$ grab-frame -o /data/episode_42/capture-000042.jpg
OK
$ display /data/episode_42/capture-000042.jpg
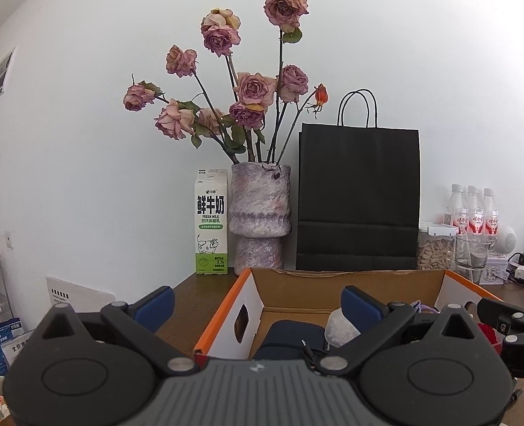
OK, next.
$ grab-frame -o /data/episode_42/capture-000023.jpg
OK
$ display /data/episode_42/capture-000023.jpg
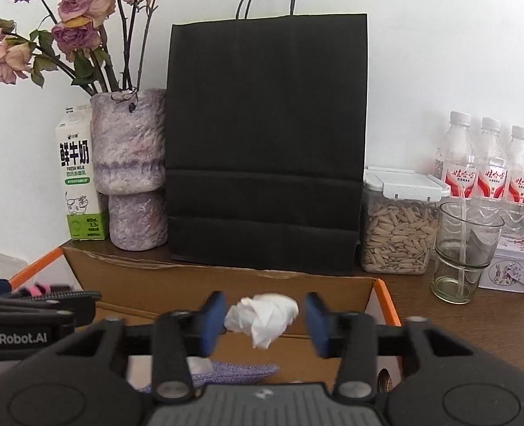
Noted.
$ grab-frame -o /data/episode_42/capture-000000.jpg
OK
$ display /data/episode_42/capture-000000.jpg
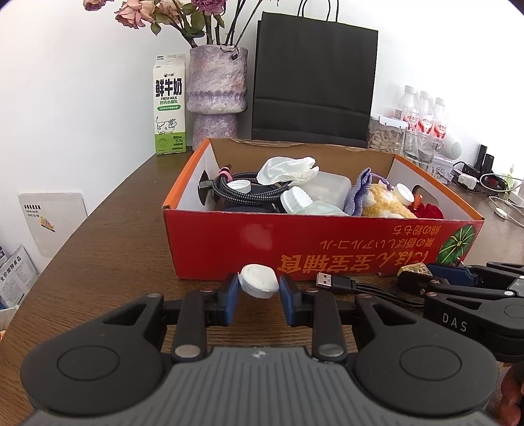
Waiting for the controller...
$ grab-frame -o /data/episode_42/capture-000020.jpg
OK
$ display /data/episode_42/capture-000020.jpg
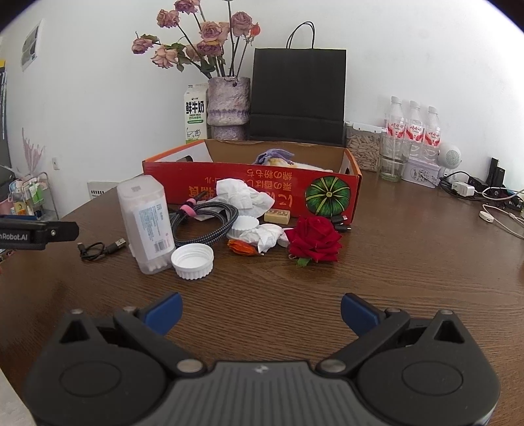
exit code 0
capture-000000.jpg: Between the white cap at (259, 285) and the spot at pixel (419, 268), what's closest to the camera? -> white cap at (259, 285)
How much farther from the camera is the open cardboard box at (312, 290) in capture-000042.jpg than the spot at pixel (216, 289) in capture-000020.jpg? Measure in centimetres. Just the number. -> 16.4
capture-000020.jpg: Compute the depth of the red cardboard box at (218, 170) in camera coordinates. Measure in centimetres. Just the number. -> 31.9
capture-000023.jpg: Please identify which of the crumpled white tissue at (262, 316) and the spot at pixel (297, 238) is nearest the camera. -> crumpled white tissue at (262, 316)
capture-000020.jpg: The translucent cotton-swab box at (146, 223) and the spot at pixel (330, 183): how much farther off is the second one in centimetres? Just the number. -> 9.6
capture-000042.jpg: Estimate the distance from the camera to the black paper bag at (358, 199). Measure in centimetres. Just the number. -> 49.3
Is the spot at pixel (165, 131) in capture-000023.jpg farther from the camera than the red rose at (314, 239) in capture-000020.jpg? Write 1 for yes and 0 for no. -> 1
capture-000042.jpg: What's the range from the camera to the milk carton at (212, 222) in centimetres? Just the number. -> 55.6
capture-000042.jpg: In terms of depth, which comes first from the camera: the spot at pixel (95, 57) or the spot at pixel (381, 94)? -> spot at pixel (381, 94)
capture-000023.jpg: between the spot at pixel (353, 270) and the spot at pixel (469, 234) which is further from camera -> spot at pixel (353, 270)
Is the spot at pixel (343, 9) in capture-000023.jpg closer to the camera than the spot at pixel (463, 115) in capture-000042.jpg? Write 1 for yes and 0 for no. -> 1
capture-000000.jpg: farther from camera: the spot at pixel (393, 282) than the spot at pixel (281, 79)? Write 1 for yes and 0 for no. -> 0
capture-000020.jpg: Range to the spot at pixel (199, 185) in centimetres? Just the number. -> 33.9
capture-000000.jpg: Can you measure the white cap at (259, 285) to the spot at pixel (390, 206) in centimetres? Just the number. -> 17.3
